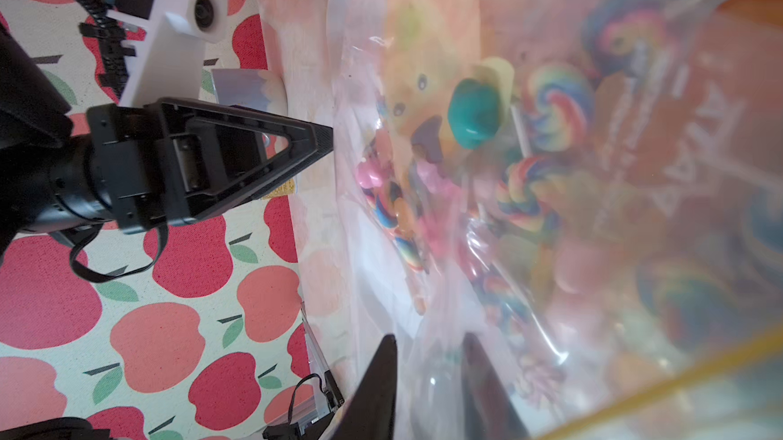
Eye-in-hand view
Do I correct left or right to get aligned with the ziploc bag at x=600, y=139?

right

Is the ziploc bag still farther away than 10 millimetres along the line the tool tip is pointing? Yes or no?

yes

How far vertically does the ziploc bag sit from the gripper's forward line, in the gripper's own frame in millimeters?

58 up

